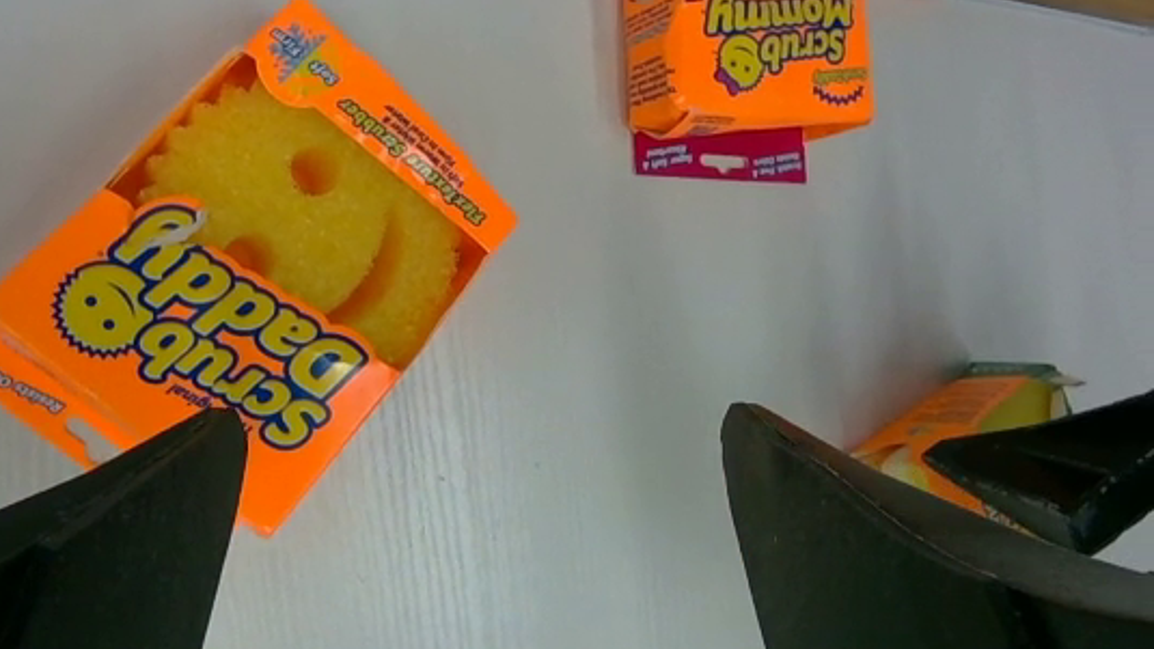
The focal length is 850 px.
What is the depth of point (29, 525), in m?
0.09
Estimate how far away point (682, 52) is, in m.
0.33
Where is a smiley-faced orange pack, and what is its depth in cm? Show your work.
Position in the image: (279, 249)
Edges: (83, 464), (413, 102)
Apparent size = √((413 − 83)² + (464 − 102)²) = 490 px
True size ≈ 15.6 cm
Depth = focal length × true size ÷ apparent size = 850 × 15.6 ÷ 490 = 27.1 cm
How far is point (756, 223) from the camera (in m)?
0.39
